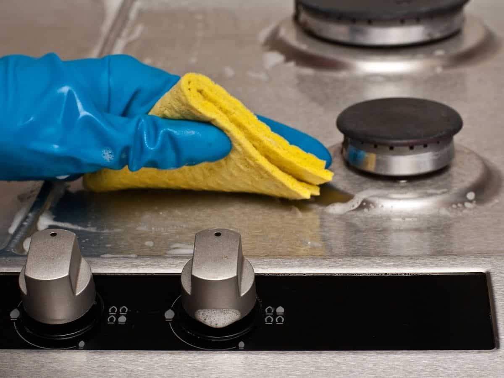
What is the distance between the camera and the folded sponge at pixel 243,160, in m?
0.595 m.
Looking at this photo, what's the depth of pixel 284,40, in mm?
815 mm.
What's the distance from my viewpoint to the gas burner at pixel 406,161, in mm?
613 mm.
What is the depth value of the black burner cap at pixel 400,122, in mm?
623 mm.
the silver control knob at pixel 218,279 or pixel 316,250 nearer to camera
The silver control knob at pixel 218,279.
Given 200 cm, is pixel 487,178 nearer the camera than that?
Yep.
